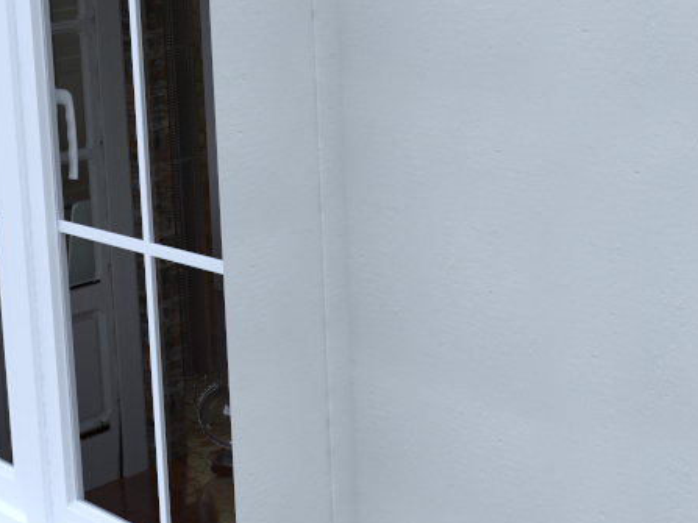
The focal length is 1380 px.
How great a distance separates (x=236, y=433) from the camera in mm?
2101

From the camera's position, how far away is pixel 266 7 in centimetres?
200

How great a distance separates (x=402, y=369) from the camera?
7.18ft

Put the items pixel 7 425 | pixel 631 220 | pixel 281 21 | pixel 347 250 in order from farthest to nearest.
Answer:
pixel 7 425 → pixel 347 250 → pixel 281 21 → pixel 631 220

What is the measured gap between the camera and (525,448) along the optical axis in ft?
6.73

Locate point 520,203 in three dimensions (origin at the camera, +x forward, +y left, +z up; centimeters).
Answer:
(196, -24, 8)

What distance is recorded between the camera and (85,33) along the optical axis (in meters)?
4.46

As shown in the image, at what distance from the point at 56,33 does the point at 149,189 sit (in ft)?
7.15

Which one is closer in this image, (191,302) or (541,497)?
(541,497)

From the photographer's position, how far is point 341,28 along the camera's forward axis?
2.12 m

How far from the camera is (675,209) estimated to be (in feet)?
5.86

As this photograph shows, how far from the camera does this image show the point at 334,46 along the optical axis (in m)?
2.12

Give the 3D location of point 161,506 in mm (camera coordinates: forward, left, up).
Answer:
(2554, 342, -443)

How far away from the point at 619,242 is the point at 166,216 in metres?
3.13

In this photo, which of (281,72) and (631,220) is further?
(281,72)

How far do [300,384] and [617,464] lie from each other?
0.51m

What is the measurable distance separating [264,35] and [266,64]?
1.7 inches

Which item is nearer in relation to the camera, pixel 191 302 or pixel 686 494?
pixel 686 494

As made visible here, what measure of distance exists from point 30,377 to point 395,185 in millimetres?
980

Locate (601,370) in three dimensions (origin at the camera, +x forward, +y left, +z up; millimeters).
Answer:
(1925, -342, -146)

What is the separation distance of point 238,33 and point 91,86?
2653 millimetres

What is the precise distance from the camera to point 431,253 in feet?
6.86

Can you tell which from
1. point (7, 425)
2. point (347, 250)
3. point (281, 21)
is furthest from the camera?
point (7, 425)
